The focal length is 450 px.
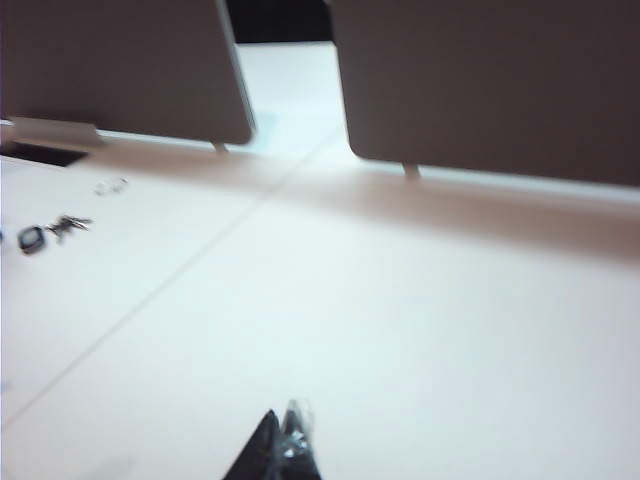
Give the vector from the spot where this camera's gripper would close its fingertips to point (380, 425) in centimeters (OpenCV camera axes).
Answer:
(5.5, 11.9, 28.7)

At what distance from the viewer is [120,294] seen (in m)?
0.592

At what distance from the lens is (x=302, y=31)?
153.2 cm

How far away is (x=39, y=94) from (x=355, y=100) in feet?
2.697

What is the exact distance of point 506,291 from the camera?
18.95 inches

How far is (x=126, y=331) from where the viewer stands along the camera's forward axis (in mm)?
533

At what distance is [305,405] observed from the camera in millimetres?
411

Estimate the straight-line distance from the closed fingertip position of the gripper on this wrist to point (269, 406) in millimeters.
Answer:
344

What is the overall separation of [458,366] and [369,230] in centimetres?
24.2

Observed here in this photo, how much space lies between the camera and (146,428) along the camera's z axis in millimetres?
419

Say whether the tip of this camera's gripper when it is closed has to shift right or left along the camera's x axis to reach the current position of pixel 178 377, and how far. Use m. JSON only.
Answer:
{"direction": "left", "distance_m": 0.140}

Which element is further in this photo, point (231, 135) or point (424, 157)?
point (231, 135)

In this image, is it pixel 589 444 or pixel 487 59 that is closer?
pixel 589 444

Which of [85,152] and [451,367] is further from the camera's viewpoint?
[85,152]

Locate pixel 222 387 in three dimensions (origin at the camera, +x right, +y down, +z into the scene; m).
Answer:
(-0.100, 0.145, 0.442)

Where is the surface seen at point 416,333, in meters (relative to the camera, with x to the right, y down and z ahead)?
(0.091, 0.095, 0.456)

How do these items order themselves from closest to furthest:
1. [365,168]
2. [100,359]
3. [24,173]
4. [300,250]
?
[100,359] → [300,250] → [365,168] → [24,173]

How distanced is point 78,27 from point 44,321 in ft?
1.913

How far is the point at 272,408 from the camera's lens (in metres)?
0.414

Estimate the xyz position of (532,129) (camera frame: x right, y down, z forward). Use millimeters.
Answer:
(252, -133, 558)

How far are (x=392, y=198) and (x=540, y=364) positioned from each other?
1.071 ft

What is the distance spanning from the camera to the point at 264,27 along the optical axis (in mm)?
1576

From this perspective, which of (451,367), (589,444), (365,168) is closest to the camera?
(589,444)

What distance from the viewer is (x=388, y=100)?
2.065 ft

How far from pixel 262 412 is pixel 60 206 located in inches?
25.15

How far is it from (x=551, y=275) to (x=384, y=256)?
18.5cm

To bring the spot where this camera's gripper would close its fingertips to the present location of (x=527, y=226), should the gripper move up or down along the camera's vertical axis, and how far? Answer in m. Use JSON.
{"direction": "up", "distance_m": 0.052}
